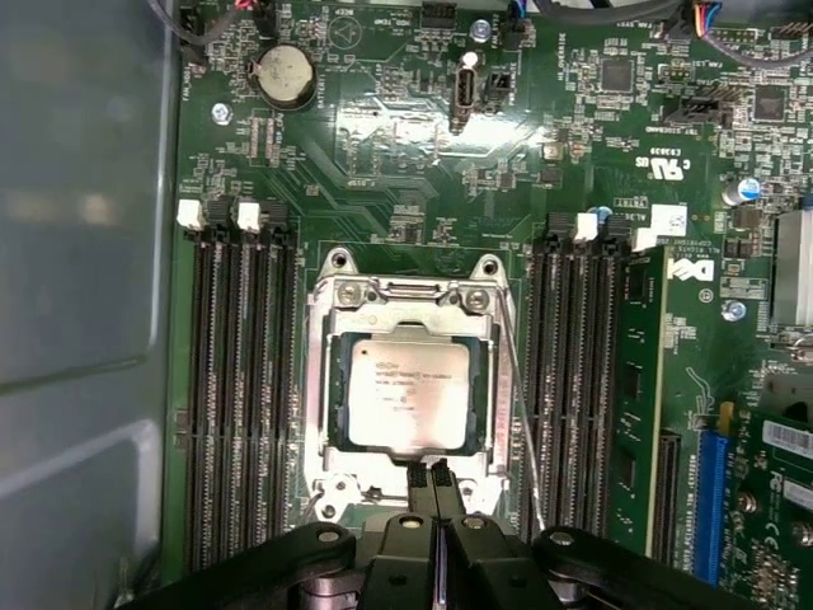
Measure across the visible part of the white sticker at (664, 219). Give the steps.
Actual size ≈ 1.3 cm
Edge pixels: (652, 219), (686, 219)
Size in pixels = 686 − 652 = 34 px
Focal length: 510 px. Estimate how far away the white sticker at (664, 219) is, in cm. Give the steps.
Distance from the camera = focal length × actual size / size in pixels = 510 × 1.3 / 34 = 19.5 cm
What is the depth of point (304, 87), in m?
0.182
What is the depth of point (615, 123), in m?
0.189
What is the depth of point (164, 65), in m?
0.181
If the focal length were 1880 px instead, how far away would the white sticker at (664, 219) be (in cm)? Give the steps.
Distance from the camera = focal length × actual size / size in pixels = 1880 × 1.3 / 34 = 71.9 cm
